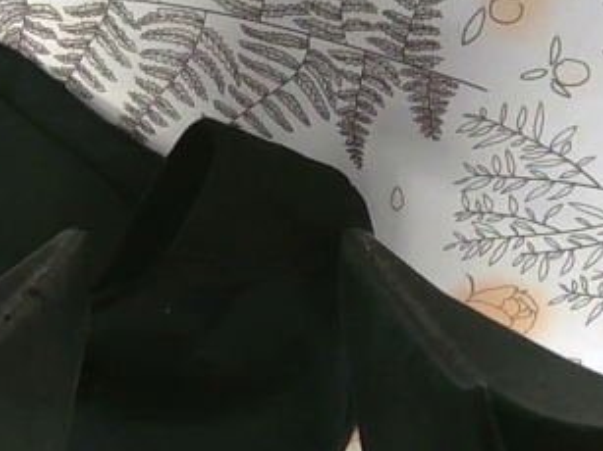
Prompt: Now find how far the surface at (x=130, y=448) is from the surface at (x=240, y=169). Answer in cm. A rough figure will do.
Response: About 8cm apart.

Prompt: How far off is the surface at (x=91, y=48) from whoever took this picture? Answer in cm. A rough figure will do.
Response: The depth is 19cm.

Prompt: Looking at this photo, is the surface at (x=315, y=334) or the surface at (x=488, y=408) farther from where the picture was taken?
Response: It's the surface at (x=315, y=334).

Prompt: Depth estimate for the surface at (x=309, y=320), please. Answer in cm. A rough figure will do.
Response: I'd estimate 18cm.

